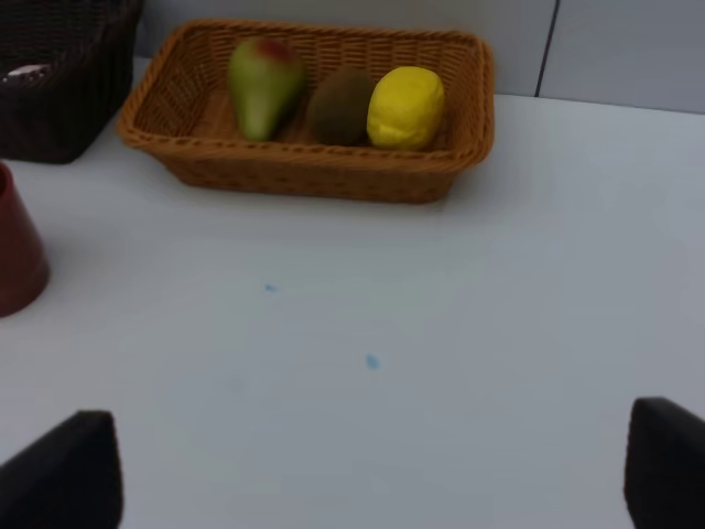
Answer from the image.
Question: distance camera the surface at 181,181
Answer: Around 58.1 cm.

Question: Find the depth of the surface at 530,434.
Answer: Around 41.5 cm.

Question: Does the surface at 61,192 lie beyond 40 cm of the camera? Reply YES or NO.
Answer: YES.

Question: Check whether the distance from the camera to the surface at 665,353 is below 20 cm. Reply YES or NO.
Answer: NO.

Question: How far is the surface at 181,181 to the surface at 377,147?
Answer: Around 17.4 cm.

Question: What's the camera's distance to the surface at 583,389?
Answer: Around 43.7 cm.

